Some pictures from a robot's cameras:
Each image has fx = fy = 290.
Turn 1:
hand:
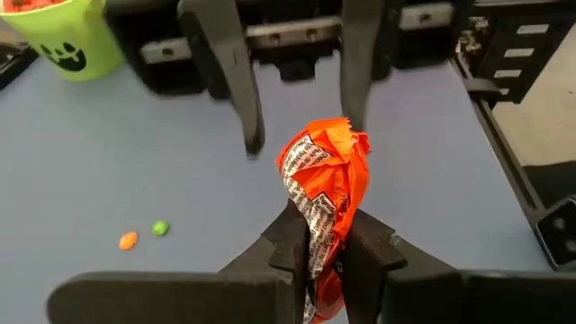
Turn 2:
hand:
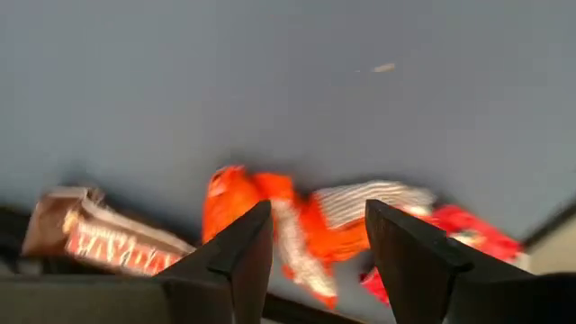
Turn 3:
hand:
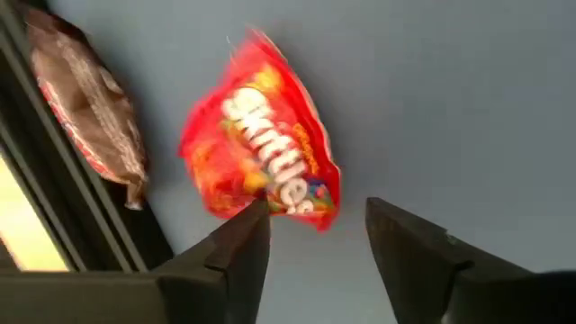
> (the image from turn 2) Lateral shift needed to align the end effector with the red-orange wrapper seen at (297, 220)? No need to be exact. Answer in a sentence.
To line the gripper up with the red-orange wrapper seen at (297, 220), it needs to move 7 millimetres to the left.
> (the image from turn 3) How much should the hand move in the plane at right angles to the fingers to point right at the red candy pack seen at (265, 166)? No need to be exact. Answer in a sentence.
The in-plane displacement between the gripper axis and the red candy pack seen at (265, 166) amounts to 19 millimetres to the left and 18 millimetres up.
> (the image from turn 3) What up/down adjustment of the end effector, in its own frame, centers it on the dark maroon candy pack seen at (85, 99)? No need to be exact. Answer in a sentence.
Viewed through the wrist-mounted camera, the dark maroon candy pack seen at (85, 99) is displaced vertically from the gripper's boresight by 39 millimetres up.
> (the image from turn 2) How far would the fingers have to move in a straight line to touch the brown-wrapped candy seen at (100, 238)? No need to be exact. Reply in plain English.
Distance from the fingertips to the brown-wrapped candy seen at (100, 238): 114 millimetres.
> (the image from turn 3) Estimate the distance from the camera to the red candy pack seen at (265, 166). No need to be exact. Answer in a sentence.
The range from the camera to the red candy pack seen at (265, 166) is 108 millimetres.
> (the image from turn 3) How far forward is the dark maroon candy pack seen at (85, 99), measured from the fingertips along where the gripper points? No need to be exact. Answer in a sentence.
Ignoring sideways offset, the dark maroon candy pack seen at (85, 99) is ahead of the fingertips along the approach axis by 32 millimetres.
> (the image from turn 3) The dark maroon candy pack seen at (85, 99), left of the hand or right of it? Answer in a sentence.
To reach the dark maroon candy pack seen at (85, 99), the hand has to go left.
